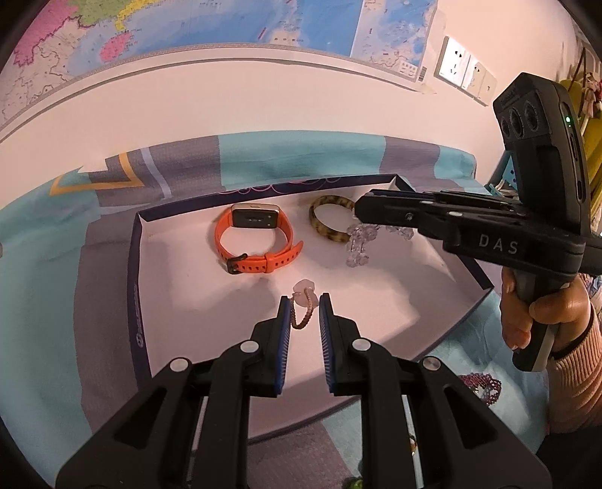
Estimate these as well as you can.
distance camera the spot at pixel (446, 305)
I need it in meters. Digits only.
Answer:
0.188
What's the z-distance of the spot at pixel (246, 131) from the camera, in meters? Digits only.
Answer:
0.254
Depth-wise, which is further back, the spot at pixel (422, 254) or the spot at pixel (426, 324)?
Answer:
spot at pixel (422, 254)
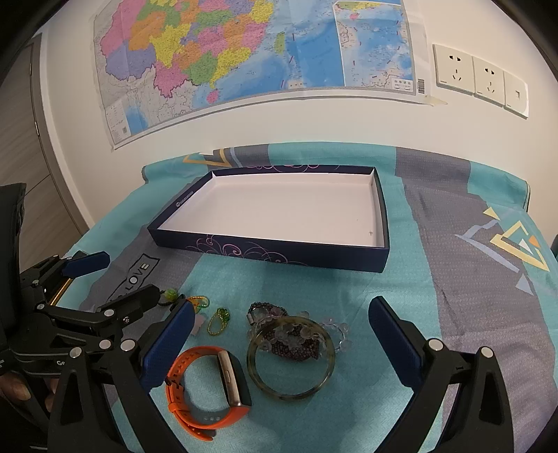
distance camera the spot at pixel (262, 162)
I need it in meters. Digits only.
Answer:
0.430
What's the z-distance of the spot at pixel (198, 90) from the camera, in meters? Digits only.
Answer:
0.372
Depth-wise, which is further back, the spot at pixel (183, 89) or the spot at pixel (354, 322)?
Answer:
spot at pixel (183, 89)
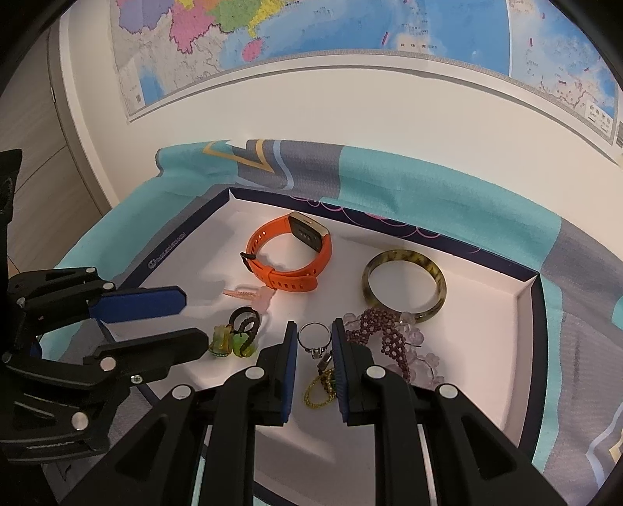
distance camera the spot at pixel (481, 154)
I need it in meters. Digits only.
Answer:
0.166
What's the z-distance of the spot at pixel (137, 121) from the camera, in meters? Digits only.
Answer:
0.396
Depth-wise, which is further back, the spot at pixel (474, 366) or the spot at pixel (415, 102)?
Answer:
spot at pixel (415, 102)
